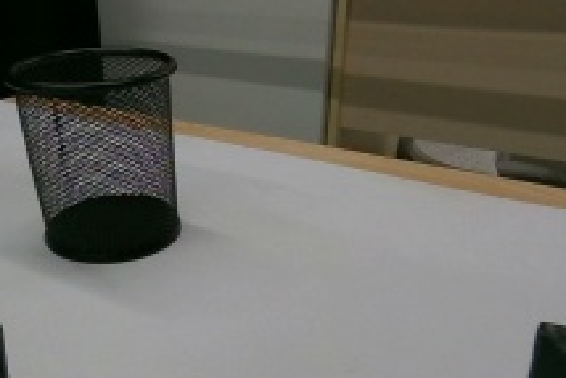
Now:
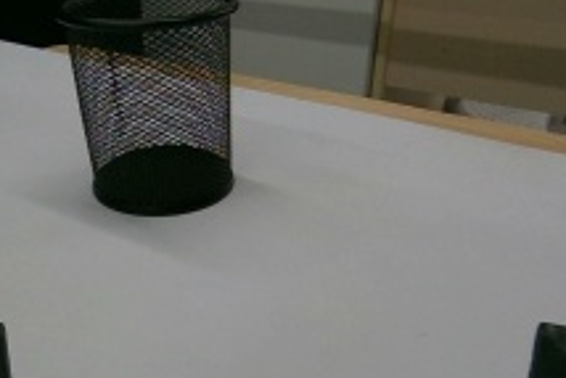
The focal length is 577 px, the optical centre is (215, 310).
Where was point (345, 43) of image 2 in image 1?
[299, 88]
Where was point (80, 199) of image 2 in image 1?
[33, 249]
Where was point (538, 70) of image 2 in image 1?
[481, 111]
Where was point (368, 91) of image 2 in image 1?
[324, 133]
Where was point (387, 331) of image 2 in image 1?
[322, 369]
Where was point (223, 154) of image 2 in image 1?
[168, 203]
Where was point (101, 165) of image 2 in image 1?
[52, 215]
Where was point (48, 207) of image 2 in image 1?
[1, 257]
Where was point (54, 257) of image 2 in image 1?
[5, 307]
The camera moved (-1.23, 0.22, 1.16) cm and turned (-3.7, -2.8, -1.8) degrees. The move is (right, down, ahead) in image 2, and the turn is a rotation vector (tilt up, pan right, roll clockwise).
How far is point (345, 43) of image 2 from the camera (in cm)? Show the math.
Match in image 1: (299, 88)
Lens distortion: small
With the camera's turn undone = (299, 88) rotated by (3.7, 2.8, 1.8) degrees = (339, 45)
Disparity in x = 339 - 345 = -6 px, too small to triangulate
Estimated depth ≈ 141.8 cm
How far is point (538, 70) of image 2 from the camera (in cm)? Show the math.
Match in image 1: (481, 111)
Lens distortion: small
With the camera's turn undone = (481, 111) rotated by (3.7, 2.8, 1.8) degrees = (530, 72)
Disparity in x = 530 - 538 = -8 px, too small to triangulate
Estimated depth ≈ 124.1 cm
